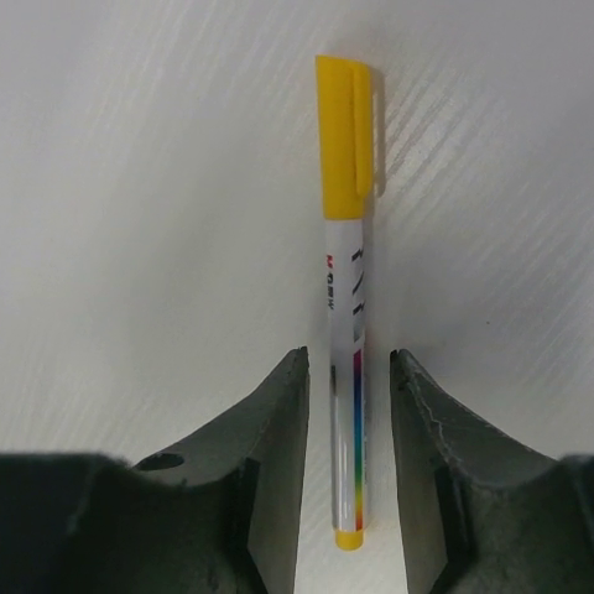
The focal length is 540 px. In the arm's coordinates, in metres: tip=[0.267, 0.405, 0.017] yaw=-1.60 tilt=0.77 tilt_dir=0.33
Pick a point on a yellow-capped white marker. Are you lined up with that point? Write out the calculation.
Yellow-capped white marker: at (347, 285)
Going straight down, the gripper lands at: (349, 359)
Gap right in the picture ≈ 0.000 m
Gap up in the picture ≈ 0.021 m
Picture right, in the arm's axes = (cos(yaw), sin(yaw)) = (cos(-1.60), sin(-1.60)) = (-0.029, -1.000)
Picture up, in the arm's axes = (-sin(yaw), cos(yaw)) = (1.000, -0.029)
Move = gap right × picture right + gap up × picture up = 0.000 × (-0.029, -1.000) + 0.021 × (1.000, -0.029) = (0.021, -0.001) m
New position = tip + move = (0.267, 0.405) + (0.021, -0.001) = (0.288, 0.404) m
Length of the move = √(0.021² + (-0.001)²) = 0.021 m
Lined up (within 0.02 m)? 0.021 ≥ 0.02, so no
